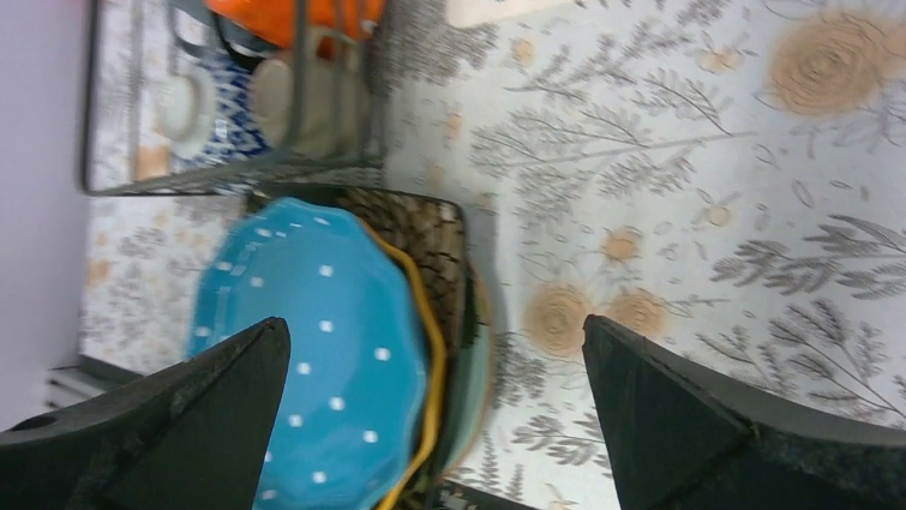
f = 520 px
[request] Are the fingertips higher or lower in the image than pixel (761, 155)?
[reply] Lower
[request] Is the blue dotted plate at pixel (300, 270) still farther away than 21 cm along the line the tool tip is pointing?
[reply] No
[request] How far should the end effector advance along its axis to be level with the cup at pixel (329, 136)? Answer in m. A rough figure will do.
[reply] 0.18 m
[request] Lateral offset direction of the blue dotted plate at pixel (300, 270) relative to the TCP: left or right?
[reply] Left
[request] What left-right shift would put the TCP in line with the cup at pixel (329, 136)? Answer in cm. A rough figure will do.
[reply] 7 cm to the left
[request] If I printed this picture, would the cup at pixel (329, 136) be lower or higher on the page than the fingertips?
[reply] Higher
